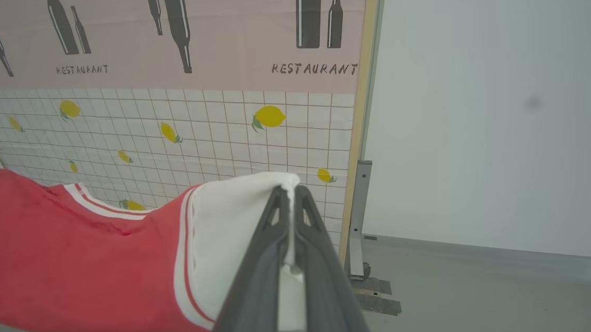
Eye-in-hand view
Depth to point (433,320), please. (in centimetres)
Depth: 74.4 cm.
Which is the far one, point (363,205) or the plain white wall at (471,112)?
Point (363,205) is further.
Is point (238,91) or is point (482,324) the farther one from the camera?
Point (482,324), by depth.
